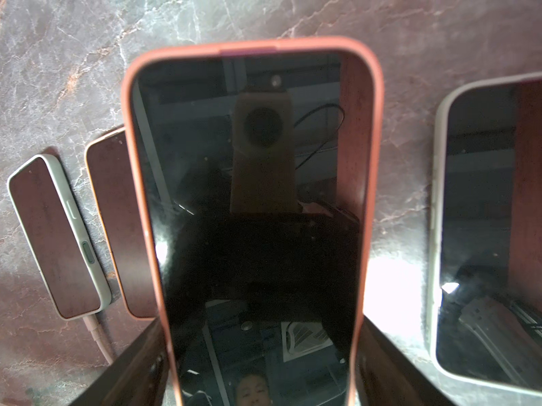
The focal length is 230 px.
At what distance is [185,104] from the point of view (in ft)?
0.219

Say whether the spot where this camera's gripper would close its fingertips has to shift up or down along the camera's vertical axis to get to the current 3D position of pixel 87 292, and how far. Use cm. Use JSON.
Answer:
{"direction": "down", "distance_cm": 3.1}

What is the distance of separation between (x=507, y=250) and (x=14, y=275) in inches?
17.60

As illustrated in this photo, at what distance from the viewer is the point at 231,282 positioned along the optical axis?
0.273ft

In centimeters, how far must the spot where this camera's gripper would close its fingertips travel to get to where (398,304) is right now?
10.0

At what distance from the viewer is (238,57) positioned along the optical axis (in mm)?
64

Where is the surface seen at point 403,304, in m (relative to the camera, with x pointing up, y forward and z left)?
(-0.059, 0.148, -0.082)

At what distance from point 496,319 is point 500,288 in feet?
0.054

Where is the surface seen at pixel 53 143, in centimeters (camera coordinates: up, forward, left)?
(5.3, 20.7, 21.0)

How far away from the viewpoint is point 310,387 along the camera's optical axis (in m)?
0.095

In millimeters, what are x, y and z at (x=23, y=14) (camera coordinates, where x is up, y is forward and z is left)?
(163, 194, 229)

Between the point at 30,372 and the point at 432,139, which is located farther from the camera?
the point at 30,372

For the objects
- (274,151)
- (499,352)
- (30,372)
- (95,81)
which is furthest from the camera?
(30,372)

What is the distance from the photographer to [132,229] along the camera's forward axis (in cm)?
18.3

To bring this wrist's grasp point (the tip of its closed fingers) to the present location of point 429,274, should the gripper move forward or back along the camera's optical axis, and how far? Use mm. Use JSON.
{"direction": "forward", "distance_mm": 41}

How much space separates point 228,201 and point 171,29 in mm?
155

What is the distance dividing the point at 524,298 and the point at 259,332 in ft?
0.445

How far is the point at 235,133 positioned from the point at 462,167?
0.119 metres

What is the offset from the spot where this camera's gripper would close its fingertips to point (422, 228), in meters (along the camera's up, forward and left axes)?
(0.036, 0.043, -0.093)

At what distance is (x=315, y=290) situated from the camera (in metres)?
0.084

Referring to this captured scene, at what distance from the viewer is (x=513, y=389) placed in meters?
0.131

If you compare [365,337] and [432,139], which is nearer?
[365,337]

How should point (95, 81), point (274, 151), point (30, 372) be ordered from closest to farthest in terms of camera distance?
point (274, 151) → point (95, 81) → point (30, 372)

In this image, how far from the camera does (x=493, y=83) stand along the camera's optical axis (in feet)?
0.368

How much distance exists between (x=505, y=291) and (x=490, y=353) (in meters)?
0.034

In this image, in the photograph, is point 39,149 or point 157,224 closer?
point 157,224

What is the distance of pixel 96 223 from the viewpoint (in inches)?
8.14
